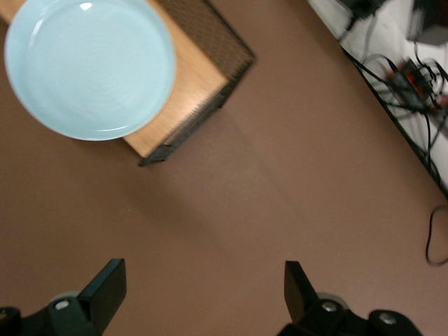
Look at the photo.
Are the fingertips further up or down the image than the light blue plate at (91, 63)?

down

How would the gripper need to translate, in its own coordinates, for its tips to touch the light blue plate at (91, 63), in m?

0.152 to the left, 0.169 up and 0.187 forward

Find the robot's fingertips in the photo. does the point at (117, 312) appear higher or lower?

lower

